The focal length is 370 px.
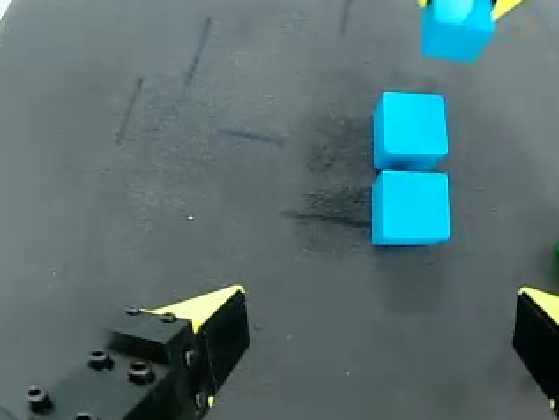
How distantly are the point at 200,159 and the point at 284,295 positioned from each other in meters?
0.081

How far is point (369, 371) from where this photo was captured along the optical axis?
0.556 feet

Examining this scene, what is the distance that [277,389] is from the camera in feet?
0.565

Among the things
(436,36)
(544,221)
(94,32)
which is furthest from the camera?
(94,32)

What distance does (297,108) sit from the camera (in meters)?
0.194

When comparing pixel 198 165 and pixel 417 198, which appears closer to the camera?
pixel 417 198

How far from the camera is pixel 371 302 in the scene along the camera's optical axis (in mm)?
175

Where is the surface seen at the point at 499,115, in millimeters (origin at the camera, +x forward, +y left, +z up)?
(183, -127, 54)

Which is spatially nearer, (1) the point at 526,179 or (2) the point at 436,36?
(2) the point at 436,36

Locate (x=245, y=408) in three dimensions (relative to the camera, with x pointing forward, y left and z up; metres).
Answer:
(0.172, 0.023, -0.101)

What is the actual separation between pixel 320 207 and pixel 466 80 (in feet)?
0.379

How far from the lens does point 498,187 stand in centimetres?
17.7

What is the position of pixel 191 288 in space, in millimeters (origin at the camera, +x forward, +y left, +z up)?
(184, 46, -40)

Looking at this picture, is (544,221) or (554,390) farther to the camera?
(544,221)

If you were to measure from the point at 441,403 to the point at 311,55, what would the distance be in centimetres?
20.4

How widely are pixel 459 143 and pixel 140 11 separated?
0.730 feet

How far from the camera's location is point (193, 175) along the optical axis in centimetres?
19.3

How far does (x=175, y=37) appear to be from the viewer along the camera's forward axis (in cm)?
20.8

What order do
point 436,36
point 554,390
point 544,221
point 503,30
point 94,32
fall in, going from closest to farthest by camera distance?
point 554,390 → point 436,36 → point 544,221 → point 503,30 → point 94,32

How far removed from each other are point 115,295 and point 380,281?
14.0 cm

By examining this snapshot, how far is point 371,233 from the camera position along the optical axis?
180 mm

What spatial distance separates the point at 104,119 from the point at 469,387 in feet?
0.828

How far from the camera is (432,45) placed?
156 millimetres
